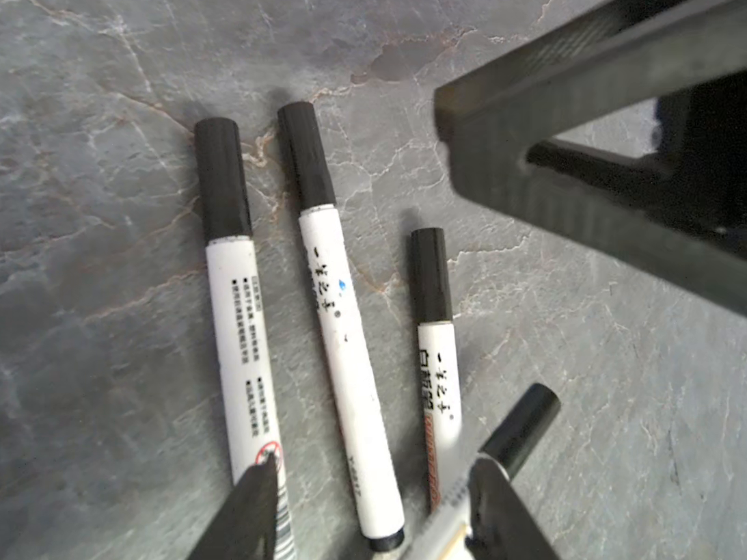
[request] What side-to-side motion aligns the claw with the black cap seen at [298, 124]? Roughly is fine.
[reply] 2 cm left or so.
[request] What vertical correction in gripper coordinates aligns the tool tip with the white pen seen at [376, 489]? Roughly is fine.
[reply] Move the gripper 4 cm down.
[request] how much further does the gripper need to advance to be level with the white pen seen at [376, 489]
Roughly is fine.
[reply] It's 3 cm.
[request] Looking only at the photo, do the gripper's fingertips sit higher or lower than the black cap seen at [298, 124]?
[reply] In the photo, the gripper's fingertips appear lower than the black cap seen at [298, 124].
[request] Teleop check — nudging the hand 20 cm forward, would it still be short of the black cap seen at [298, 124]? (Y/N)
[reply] N
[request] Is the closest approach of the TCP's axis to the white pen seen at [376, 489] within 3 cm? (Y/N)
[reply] N
